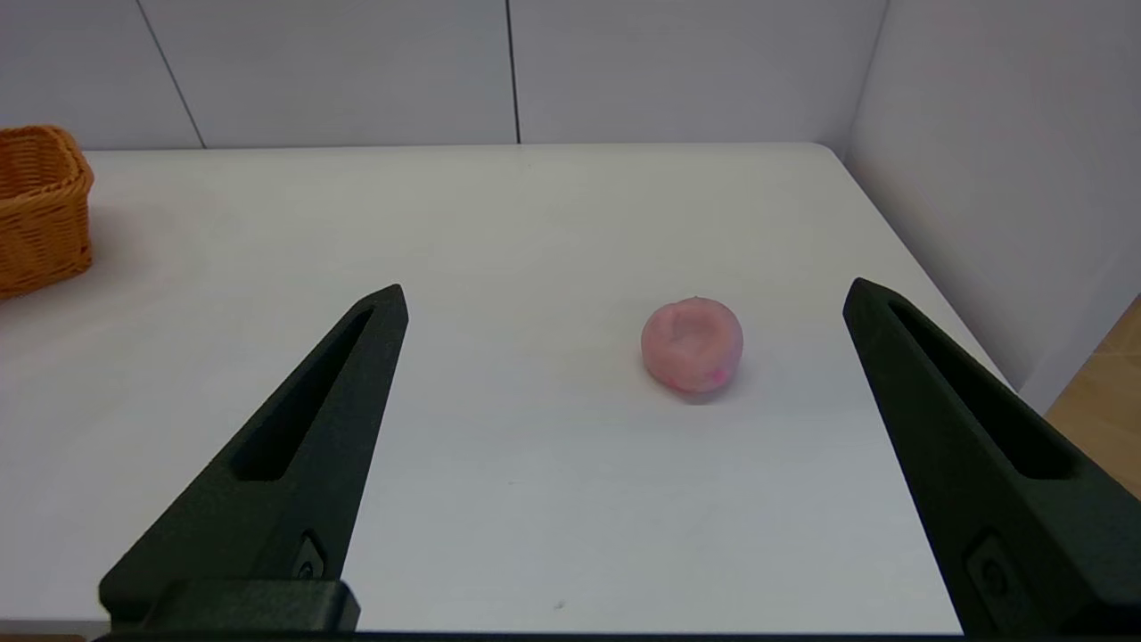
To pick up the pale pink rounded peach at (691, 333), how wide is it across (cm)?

5.8 centimeters

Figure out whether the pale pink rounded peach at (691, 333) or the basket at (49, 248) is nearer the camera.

the pale pink rounded peach

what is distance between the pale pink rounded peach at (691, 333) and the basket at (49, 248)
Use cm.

49.0 centimeters

